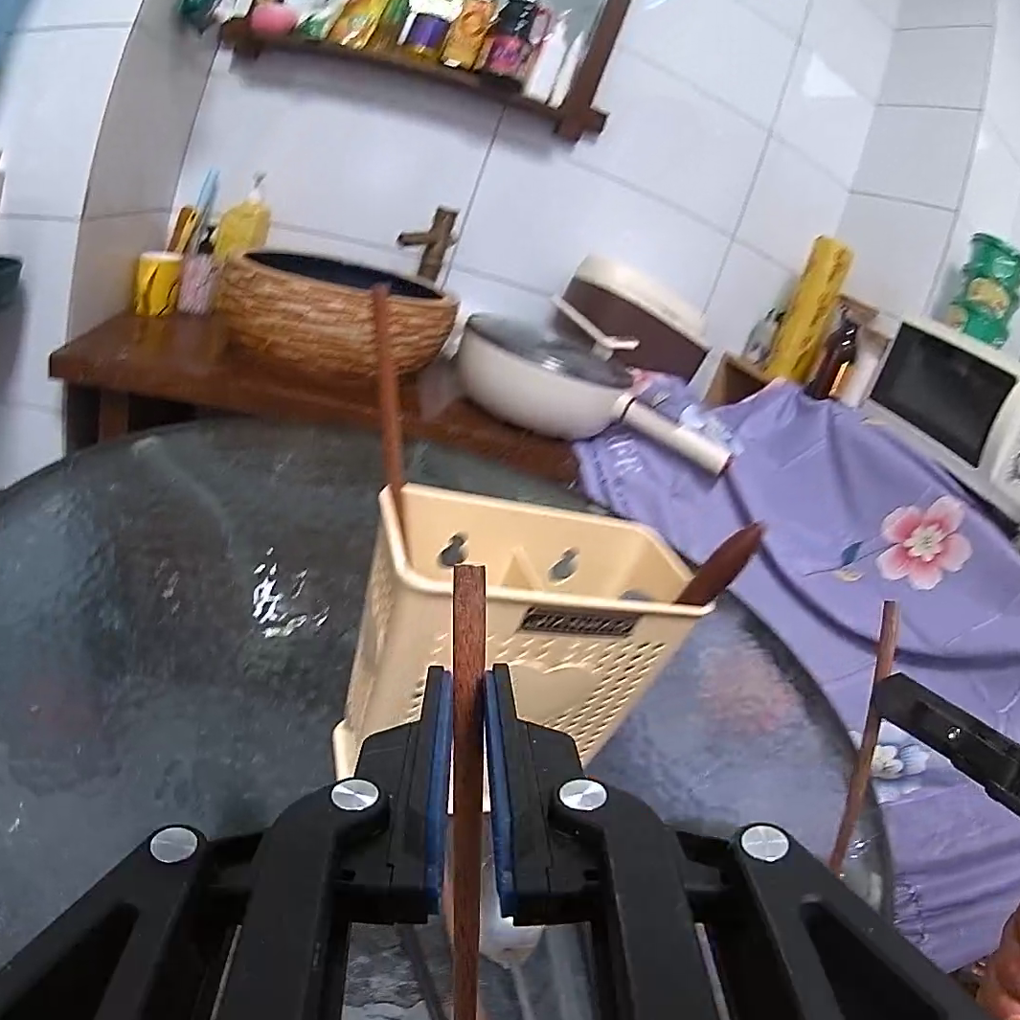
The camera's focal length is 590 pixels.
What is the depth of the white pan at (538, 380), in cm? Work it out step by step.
Real span ≈ 44.0 cm
Edge pixels: (459, 348), (729, 459)
Span in pixels = √((729 - 459)² + (459 - 348)²) = 292 px
Distance from the camera = focal length · real span / span in pixels = 590 · 44.0 / 292 = 88.9 cm
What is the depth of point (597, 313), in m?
1.00
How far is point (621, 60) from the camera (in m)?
0.91
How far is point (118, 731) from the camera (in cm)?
26.3
